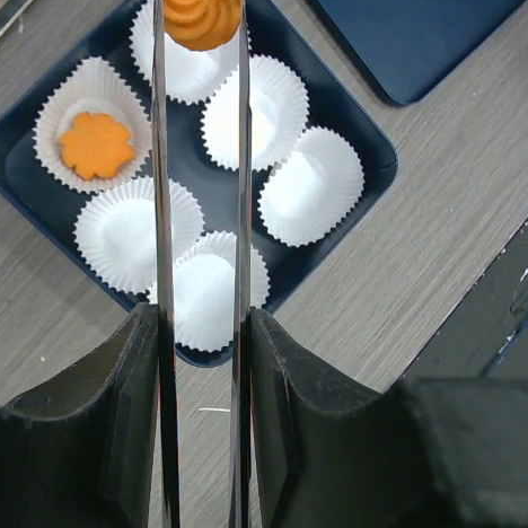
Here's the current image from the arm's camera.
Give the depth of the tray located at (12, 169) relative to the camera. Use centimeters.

roughly 27.8 cm

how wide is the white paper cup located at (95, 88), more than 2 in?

yes

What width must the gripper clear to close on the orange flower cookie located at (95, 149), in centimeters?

roughly 3.7 cm

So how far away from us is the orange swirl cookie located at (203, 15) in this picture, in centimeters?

roughly 15.5 cm

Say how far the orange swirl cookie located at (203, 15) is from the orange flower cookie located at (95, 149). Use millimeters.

roughly 139 mm

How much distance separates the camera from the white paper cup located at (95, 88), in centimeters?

roughly 26.8 cm

